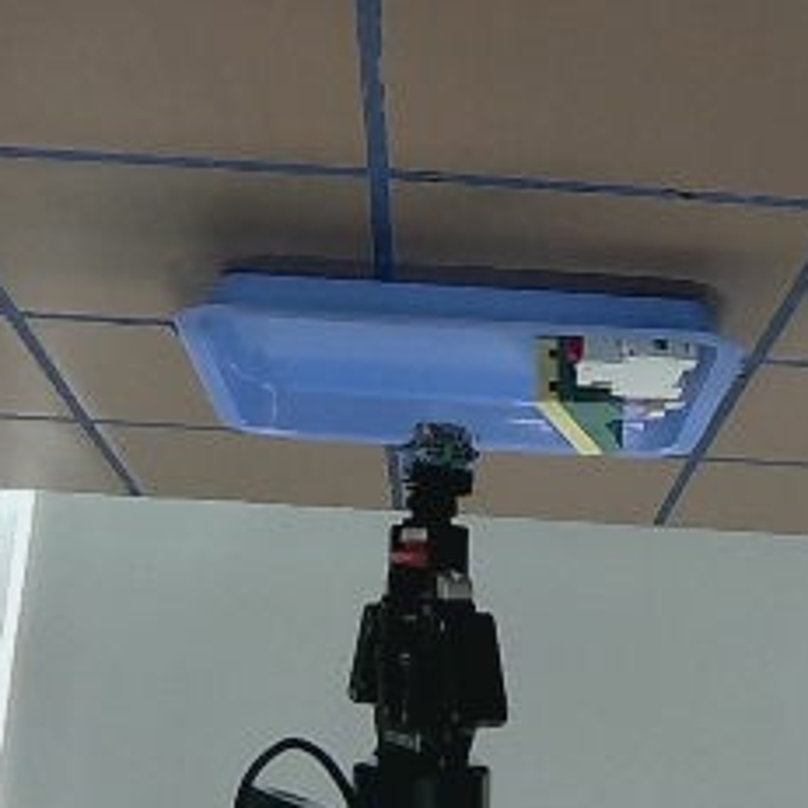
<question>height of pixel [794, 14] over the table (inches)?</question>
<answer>Its height is 0.0 inches.</answer>
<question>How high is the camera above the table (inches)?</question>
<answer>The camera is at 14.0 inches.</answer>
